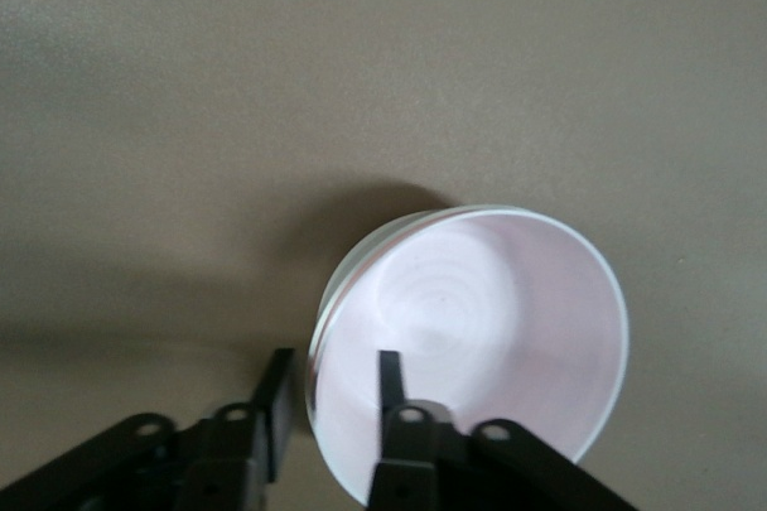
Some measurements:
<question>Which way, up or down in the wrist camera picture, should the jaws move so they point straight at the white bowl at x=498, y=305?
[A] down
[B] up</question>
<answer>B</answer>
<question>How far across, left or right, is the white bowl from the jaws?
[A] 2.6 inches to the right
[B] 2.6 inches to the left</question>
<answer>A</answer>
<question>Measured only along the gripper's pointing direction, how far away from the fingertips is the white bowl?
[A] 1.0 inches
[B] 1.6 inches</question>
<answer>B</answer>
